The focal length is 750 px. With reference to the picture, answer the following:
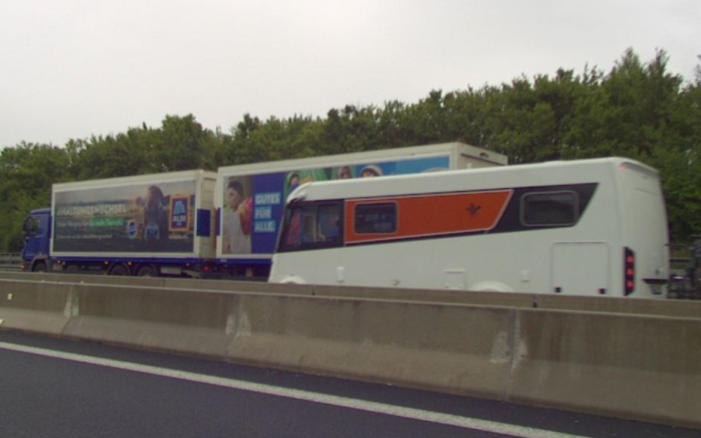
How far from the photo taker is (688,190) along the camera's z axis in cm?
1062

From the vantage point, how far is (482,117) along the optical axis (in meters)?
55.6

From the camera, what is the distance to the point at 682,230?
10588 mm

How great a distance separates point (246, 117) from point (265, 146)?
30.6 feet

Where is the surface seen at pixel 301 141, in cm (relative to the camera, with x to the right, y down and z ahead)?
(-416, -620, 6174)

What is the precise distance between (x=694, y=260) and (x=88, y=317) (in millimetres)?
8428

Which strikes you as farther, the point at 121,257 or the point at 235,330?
the point at 121,257

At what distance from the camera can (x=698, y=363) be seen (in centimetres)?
609

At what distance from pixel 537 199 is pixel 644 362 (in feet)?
18.6

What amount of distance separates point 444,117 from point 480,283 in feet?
153

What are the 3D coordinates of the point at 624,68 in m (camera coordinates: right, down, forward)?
(19.54, -10.52, 56.57)

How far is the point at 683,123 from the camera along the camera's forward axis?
4633 centimetres

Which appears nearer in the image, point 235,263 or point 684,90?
point 235,263

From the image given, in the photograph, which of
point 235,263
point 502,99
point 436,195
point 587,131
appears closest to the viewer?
point 436,195

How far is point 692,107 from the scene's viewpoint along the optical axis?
4913cm

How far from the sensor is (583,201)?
37.2ft

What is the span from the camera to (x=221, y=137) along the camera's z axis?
234 ft

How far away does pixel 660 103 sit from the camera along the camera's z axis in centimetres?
4705

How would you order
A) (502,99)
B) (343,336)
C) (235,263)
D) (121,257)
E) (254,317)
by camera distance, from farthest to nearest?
(502,99) → (121,257) → (235,263) → (254,317) → (343,336)

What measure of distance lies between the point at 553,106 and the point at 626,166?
45.1 metres

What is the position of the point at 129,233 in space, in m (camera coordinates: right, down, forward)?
(-7.13, 0.47, 23.54)

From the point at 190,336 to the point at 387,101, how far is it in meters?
50.4

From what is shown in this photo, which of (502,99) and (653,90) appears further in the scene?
(502,99)
